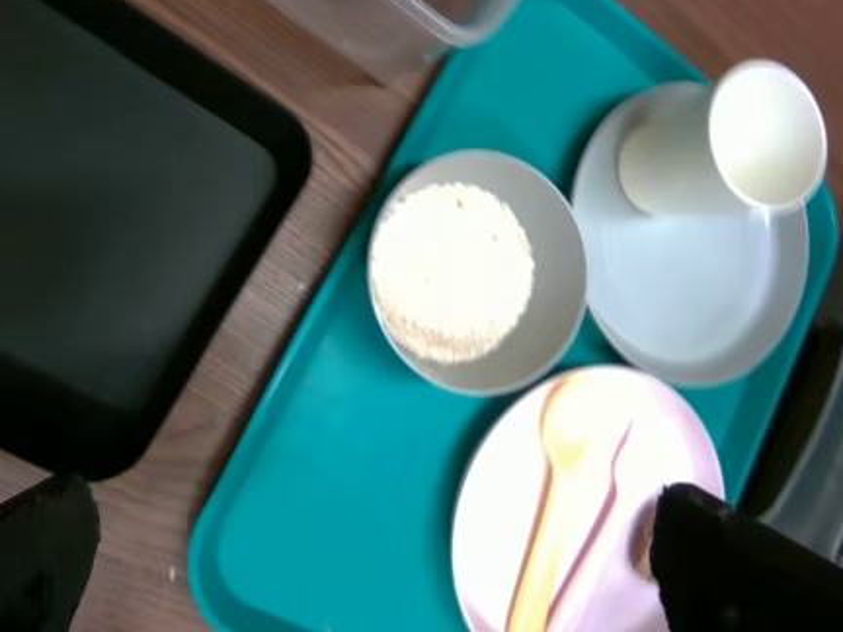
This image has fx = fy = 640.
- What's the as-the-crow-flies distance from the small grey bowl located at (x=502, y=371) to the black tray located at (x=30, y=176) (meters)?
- My estimate is 0.251 meters.
